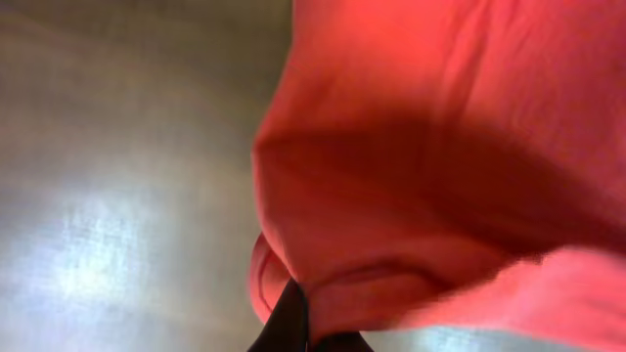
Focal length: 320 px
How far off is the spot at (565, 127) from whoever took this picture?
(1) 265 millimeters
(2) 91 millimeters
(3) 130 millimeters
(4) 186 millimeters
(4) 186 millimeters
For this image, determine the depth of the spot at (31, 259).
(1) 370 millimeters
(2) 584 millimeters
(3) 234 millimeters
(3) 234 millimeters
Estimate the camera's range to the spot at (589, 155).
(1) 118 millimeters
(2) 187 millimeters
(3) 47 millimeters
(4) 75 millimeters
(2) 187 millimeters
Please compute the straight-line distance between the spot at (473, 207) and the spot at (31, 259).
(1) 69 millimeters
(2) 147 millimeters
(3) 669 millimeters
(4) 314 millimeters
(4) 314 millimeters
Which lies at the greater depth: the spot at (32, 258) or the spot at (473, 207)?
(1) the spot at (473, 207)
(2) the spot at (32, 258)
(2) the spot at (32, 258)
